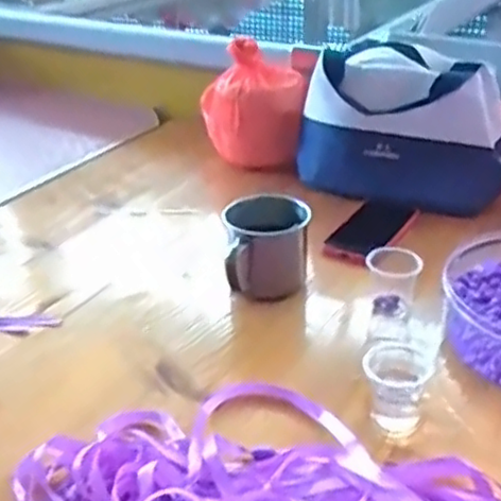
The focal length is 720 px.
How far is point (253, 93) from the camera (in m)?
0.968
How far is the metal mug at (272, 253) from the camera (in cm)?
71.6
